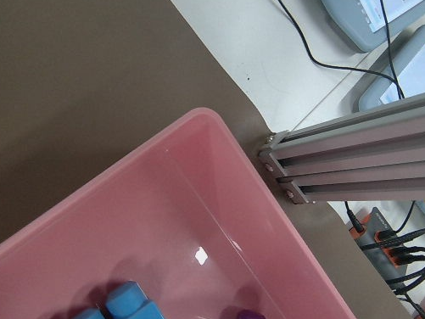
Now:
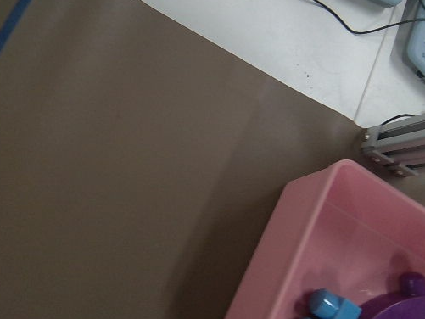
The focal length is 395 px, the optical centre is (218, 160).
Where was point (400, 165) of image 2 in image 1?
[293, 183]
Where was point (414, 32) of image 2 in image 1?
[373, 85]
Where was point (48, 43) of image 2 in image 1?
out of view
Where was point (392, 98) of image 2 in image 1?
hidden
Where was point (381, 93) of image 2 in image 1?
hidden
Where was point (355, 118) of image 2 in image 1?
hidden
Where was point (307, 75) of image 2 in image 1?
[247, 78]
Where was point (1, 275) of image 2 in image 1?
out of view
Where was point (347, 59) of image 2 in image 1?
[296, 83]
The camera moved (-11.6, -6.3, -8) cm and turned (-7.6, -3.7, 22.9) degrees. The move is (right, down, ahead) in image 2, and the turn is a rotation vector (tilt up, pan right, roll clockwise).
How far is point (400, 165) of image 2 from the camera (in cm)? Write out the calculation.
In image 1: (293, 183)
Lens distortion: small
Corrected for the turn = (293, 183) rotated by (7.6, 3.7, -22.9) degrees = (312, 95)
Shift in x = 312 - 400 = -88 px
Pixels from centre = 312 - 218 = 94 px
Depth = (focal length · move right - pixels from centre · move ahead) / shift = (395 · (-11.6) - 94 · (-8)) / (-88) = (-4582 - (-752)) / (-88) = -3830 / (-88) = 43.5 cm
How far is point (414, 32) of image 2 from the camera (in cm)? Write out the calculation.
In image 1: (373, 85)
Lens distortion: small
Corrected for the turn = (373, 85) rotated by (7.6, 3.7, -22.9) degrees = (355, -37)
Shift in y = -37 - 32 = -69 px
Pixels from centre = -37 - 160 = -197 px
Depth = (focal length · move down - pixels from centre · move ahead) / shift = (395 · (-6.3) - (-197) · (-8)) / (-69) = (-2488.5 - 1576) / (-69) = -4064.5 / (-69) = 58.9 cm
